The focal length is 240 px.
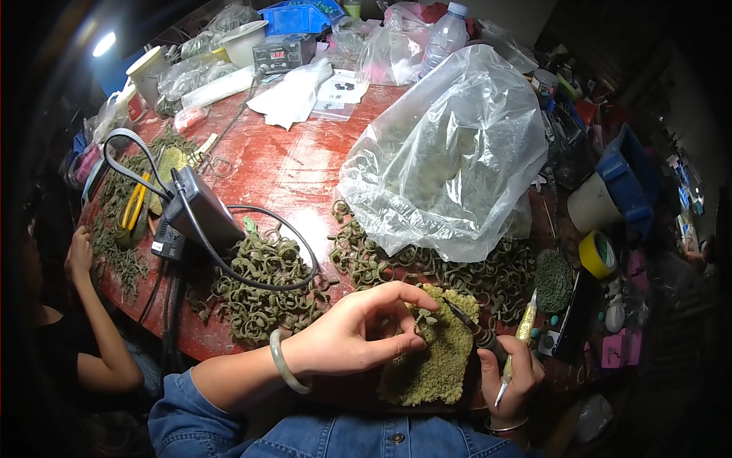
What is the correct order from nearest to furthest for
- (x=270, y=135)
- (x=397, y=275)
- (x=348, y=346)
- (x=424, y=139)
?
(x=348, y=346)
(x=424, y=139)
(x=397, y=275)
(x=270, y=135)

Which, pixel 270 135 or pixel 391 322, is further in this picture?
pixel 270 135

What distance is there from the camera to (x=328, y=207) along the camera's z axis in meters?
0.32

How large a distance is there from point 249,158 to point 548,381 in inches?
24.52

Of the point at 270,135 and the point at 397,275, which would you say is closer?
the point at 397,275

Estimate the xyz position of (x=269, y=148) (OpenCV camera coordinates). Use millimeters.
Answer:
(-180, -152, 340)

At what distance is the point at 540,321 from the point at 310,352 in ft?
1.11

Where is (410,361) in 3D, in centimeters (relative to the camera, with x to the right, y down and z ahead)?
(3.5, 12.6, 22.1)

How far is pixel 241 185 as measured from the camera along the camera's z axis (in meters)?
0.31

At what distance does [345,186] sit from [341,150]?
115 mm

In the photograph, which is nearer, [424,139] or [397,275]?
[424,139]

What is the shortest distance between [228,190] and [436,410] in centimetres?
43.5

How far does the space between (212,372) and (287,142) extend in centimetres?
34.9

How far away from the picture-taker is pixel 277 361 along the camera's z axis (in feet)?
0.56

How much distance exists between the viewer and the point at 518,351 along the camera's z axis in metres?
0.20

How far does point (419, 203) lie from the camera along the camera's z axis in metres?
0.26

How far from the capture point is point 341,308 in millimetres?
193

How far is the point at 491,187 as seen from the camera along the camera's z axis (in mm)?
213

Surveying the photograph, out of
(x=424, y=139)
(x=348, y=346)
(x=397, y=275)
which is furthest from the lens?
(x=397, y=275)

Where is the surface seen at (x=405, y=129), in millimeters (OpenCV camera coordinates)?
(33, -128, 251)

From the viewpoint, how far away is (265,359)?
0.18 metres

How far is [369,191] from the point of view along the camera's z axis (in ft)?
0.77

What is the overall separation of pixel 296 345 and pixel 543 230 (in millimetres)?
414
